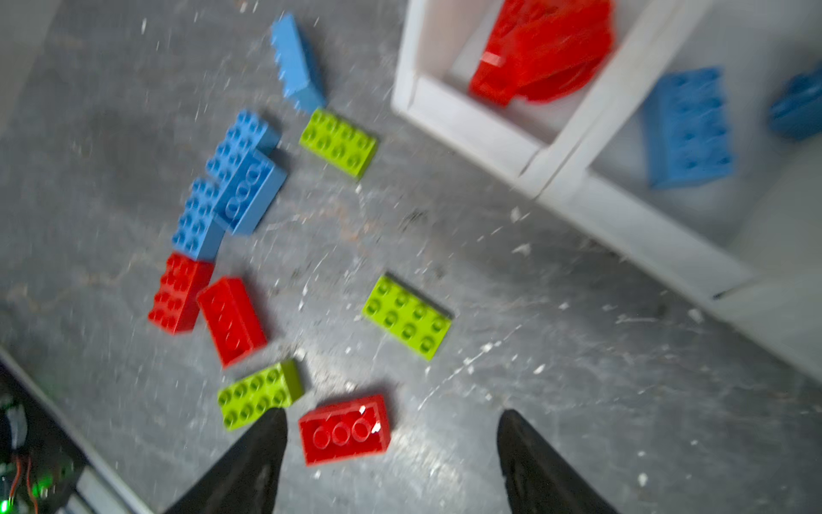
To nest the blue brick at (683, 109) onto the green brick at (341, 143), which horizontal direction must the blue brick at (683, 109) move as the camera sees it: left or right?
Left
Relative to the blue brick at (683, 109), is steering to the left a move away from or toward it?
Away from
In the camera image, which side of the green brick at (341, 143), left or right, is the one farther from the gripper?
Left
